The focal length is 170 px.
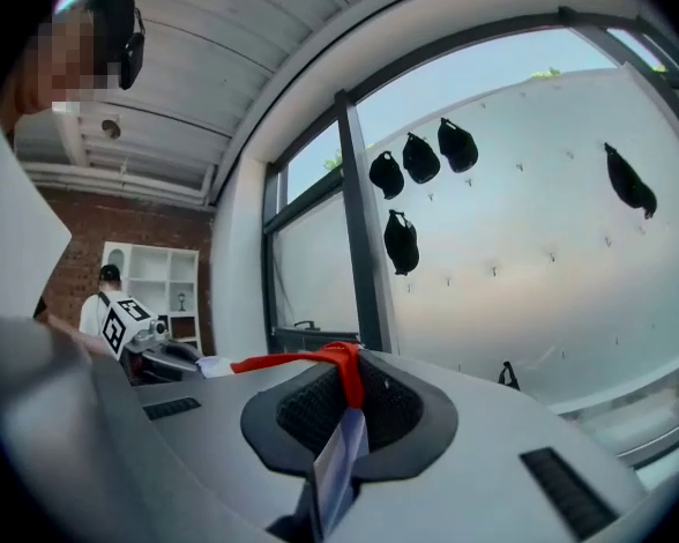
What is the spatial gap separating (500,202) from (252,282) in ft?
4.851

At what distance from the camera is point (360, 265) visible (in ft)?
2.194

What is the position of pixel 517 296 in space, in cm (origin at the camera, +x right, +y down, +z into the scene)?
(53.7, 8.0, 37.4)

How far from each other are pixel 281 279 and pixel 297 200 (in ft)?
1.840

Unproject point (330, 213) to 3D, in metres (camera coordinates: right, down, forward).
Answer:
(-0.049, -0.315, 0.920)

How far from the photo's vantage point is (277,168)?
1.485 m

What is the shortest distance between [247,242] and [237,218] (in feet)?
0.653

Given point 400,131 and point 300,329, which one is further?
point 300,329

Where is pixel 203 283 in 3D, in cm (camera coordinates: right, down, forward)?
(-165.5, 15.2, 187.4)

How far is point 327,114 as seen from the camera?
1.015 meters

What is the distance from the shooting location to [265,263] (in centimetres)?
132.3

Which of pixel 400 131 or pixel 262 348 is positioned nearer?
pixel 400 131

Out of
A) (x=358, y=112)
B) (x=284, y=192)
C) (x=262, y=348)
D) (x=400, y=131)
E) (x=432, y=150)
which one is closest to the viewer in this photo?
(x=432, y=150)

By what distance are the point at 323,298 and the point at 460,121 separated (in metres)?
1.039

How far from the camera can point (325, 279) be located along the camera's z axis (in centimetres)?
91.7

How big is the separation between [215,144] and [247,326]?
185.1 cm

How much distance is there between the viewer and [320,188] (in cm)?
92.0

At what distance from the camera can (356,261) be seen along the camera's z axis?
27.09 inches

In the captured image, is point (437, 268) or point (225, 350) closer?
point (437, 268)

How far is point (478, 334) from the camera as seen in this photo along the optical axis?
45.1 cm

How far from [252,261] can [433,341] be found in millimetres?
1281

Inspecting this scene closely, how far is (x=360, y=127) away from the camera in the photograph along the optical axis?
32.89 inches

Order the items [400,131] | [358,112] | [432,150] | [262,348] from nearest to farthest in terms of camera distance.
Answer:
[432,150], [400,131], [358,112], [262,348]
